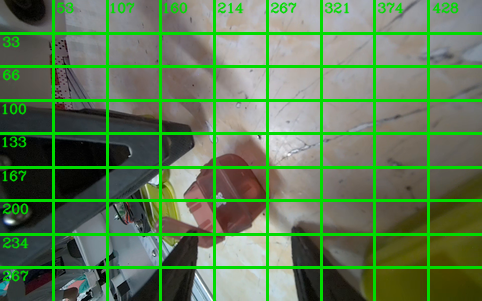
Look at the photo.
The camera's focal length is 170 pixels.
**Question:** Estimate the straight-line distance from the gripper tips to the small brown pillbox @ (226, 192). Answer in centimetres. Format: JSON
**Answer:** {"result_cm": 2.9}

